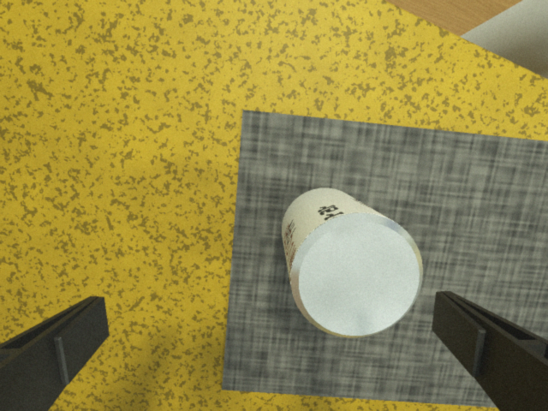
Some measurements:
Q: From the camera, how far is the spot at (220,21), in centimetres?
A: It's 24.1 cm away.
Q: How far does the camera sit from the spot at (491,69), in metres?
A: 0.253 m.
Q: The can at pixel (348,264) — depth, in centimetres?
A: Roughly 16.3 cm.
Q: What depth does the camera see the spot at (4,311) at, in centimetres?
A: About 28.3 cm.
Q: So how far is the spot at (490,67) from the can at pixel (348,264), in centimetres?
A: Around 22.1 cm, point to point.
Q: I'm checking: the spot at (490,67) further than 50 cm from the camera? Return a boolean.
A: false
